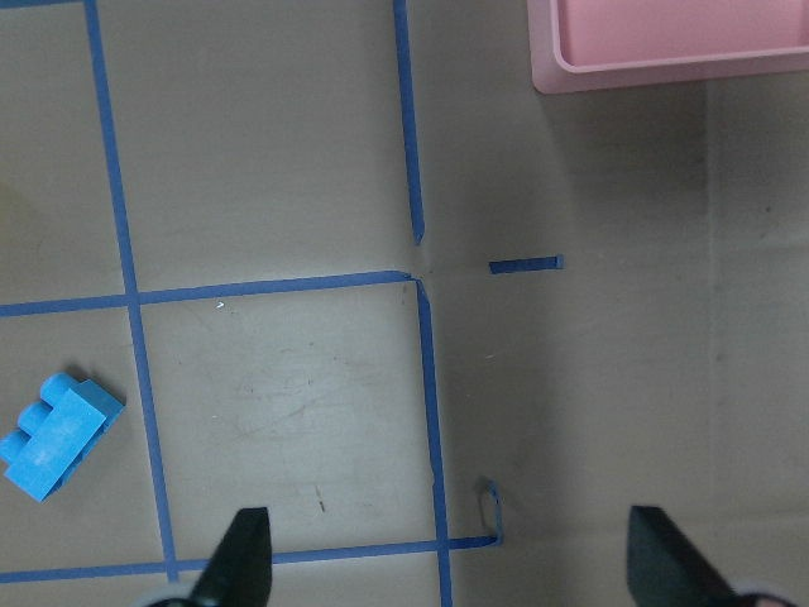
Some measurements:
**Is the blue brick right of the gripper or left of it?**
left

**How deep is the blue brick relative to the fingertips, in the gripper's pointing direction? Round it.**
12 inches

